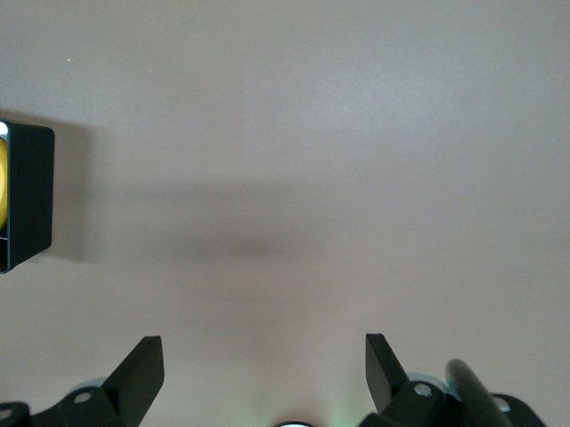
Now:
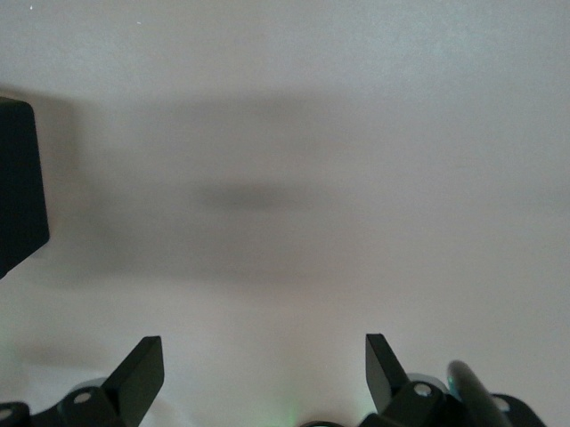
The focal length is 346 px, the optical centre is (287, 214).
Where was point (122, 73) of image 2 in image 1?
[133, 107]
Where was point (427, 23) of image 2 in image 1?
[359, 78]
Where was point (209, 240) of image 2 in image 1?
[193, 245]
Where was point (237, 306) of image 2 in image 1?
[214, 306]
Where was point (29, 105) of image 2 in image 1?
[52, 130]
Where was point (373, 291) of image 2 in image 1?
[331, 288]
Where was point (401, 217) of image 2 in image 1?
[349, 222]
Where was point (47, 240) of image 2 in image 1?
[49, 245]
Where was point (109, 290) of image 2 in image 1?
[98, 295]
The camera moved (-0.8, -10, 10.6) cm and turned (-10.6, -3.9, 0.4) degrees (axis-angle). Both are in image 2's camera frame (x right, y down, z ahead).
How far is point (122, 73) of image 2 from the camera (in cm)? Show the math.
Same point in image 1: (133, 107)
Lens distortion: small
Corrected for the turn = (133, 107) rotated by (10.6, 3.9, -0.4) degrees = (149, 37)
Parallax in y = 37 - 73 = -36 px
Pixels from centre = 37 - 214 = -177 px
Depth = (focal length * move down - pixels from centre * move ahead) / parallax = (346 * (-10) - (-177) * 10.6) / (-36) = (-3460 - (-1876.2)) / (-36) = -1583.8 / (-36) = 44.0 cm
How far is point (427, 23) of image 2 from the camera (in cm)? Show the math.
Same point in image 1: (359, 78)
Lens distortion: small
Corrected for the turn = (359, 78) rotated by (10.6, 3.9, -0.4) degrees = (391, -7)
Parallax in x = 391 - 427 = -36 px
Pixels from centre = 391 - 287 = 104 px
Depth = (focal length * move right - pixels from centre * move ahead) / parallax = (346 * (-0.8) - 104 * 10.6) / (-36) = (-276.8 - 1102.4) / (-36) = -1379.2 / (-36) = 38.3 cm
